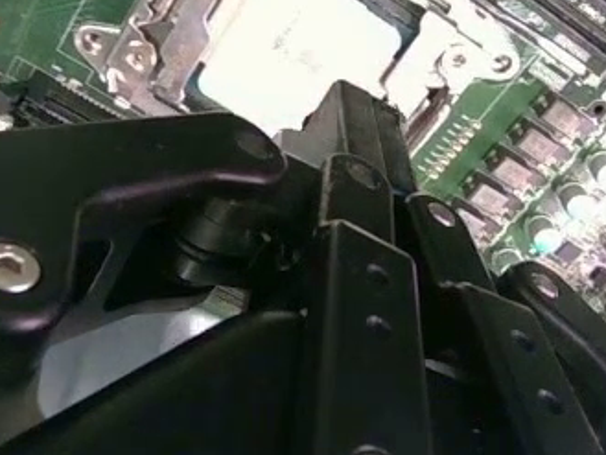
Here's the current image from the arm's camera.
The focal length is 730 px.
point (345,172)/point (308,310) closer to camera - point (308,310)
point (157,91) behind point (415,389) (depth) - 11.6cm
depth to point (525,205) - 22.1cm
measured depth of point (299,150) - 12.8cm
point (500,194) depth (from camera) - 21.1cm
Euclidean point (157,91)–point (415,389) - 13.7cm
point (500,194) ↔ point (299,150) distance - 10.1cm
